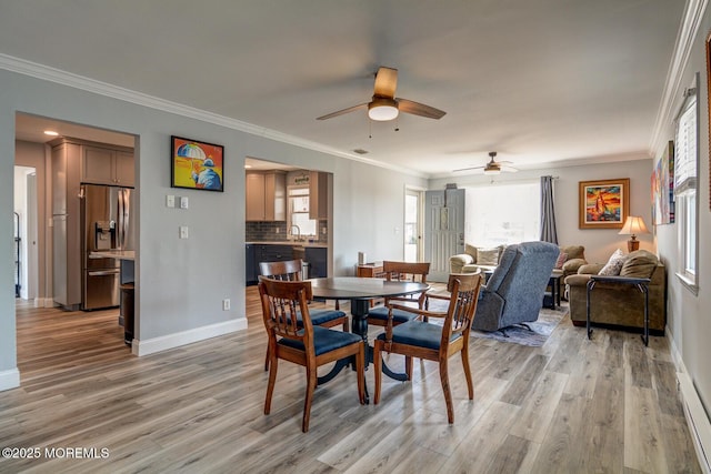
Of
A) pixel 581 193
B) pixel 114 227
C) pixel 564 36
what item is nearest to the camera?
pixel 564 36

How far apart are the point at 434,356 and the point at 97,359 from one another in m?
3.03

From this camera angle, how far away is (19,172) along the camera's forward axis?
6449 mm

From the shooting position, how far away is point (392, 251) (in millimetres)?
7391

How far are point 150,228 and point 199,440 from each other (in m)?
2.22

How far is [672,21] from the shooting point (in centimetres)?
234

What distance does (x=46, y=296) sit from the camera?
579 centimetres

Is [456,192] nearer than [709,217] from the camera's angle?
No

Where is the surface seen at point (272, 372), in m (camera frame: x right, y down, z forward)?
(-0.51, 0.84, 2.42)

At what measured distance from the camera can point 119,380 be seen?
9.91 feet

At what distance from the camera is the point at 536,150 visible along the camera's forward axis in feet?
19.7

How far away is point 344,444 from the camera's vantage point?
2107mm

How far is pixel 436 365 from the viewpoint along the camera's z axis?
3.37 meters

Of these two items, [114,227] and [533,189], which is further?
[533,189]

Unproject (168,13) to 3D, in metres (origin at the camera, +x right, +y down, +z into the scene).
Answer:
(-1.07, -1.28, 2.24)

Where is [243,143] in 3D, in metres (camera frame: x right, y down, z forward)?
(-1.30, -1.09, 4.55)

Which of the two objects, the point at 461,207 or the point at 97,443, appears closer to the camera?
the point at 97,443

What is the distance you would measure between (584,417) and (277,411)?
192 centimetres

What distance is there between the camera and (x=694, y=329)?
97.3 inches

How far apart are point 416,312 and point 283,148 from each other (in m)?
3.24

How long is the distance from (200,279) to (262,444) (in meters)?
2.42

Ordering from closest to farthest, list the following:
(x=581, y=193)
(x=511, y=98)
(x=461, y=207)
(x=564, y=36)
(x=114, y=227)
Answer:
(x=564, y=36) → (x=511, y=98) → (x=114, y=227) → (x=581, y=193) → (x=461, y=207)

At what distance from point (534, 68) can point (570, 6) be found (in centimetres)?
85
